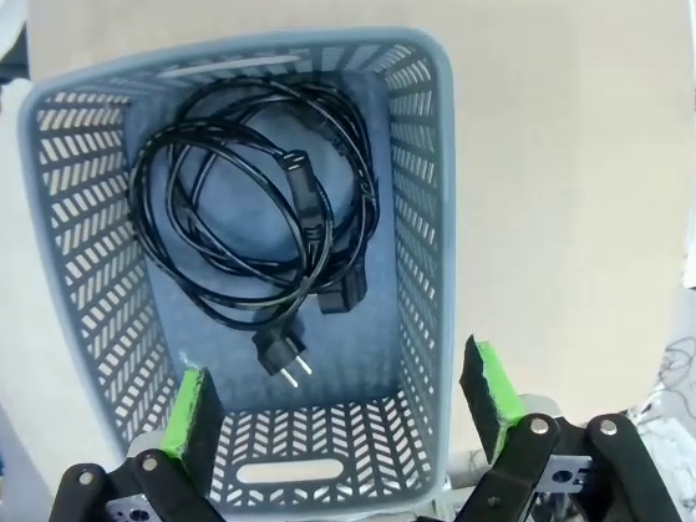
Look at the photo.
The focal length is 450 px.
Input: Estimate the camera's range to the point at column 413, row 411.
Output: 35.6 centimetres.
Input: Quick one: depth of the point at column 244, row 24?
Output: 29.0 centimetres.
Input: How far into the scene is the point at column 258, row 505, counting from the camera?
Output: 30.4 centimetres.
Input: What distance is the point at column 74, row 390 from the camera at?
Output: 146.2 centimetres.
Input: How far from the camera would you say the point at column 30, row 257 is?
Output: 125.7 centimetres.
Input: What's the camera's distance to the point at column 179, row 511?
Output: 7.9 centimetres.
